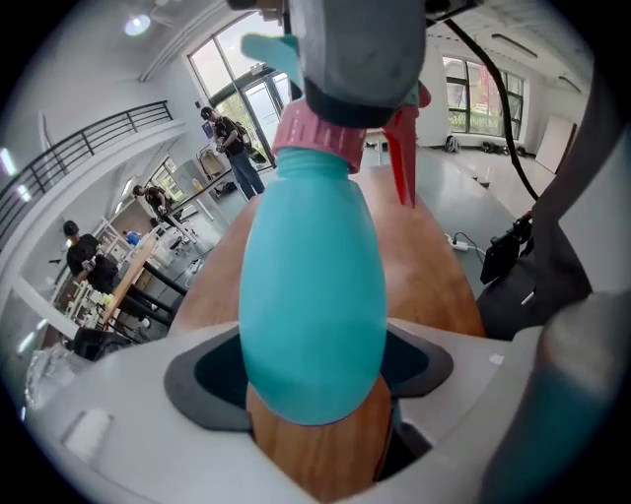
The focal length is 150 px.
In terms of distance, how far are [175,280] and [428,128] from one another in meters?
5.521

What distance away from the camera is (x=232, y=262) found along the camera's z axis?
332 mm

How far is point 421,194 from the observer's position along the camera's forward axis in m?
1.444

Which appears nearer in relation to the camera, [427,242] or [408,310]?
[408,310]

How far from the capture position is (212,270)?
336mm

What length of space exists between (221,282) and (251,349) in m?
0.286

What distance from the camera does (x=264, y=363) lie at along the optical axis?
0.208 ft

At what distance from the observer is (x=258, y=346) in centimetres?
6.6

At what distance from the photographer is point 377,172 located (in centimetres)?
43.4

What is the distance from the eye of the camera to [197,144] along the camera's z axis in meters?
2.899

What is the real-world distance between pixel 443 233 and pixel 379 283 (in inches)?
9.78

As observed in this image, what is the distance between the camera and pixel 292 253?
6.5 centimetres

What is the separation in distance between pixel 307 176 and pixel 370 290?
6.5 cm

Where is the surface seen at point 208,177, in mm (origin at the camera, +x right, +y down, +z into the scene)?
(-2995, -2011, 3489)

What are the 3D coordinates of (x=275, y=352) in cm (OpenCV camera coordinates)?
(-1.8, 5.0, 6.1)

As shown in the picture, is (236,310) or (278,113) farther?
(278,113)

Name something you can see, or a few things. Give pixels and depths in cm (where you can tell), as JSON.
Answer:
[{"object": "red trigger", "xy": [402, 162]}, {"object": "teal spray bottle", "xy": [312, 294], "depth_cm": 6.2}]
